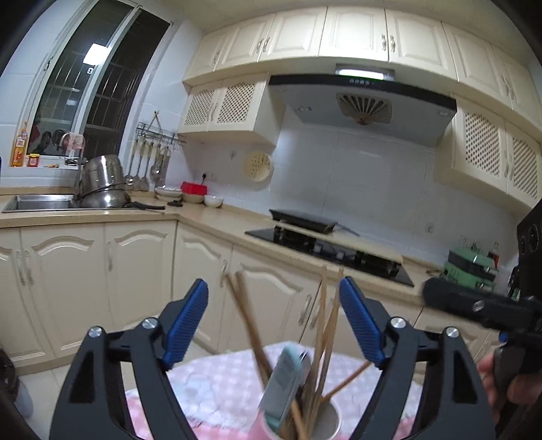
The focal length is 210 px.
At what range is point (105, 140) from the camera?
1.023 metres

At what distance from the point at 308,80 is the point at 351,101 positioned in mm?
263

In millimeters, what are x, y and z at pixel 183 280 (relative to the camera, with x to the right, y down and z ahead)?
(-508, 305, 1078)

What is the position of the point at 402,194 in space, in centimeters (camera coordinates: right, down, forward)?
(77.6, -19.1, 106.3)

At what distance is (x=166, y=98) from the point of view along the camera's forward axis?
4.083ft

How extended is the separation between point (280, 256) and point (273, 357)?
47.4cm

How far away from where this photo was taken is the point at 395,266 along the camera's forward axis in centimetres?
86.6

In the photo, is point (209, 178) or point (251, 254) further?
point (209, 178)

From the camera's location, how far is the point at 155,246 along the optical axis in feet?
3.209

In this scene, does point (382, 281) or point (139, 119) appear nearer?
point (382, 281)

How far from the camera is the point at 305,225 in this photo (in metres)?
0.896

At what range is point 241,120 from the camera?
45.79 inches

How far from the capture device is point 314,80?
0.762 meters

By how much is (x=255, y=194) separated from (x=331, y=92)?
90.2 centimetres

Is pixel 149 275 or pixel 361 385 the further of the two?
pixel 149 275

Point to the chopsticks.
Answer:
(322,321)

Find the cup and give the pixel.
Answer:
(325, 420)

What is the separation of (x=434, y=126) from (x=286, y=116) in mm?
1009

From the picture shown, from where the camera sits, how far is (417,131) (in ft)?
2.828

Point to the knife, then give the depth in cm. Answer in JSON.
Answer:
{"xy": [283, 382], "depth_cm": 11.9}
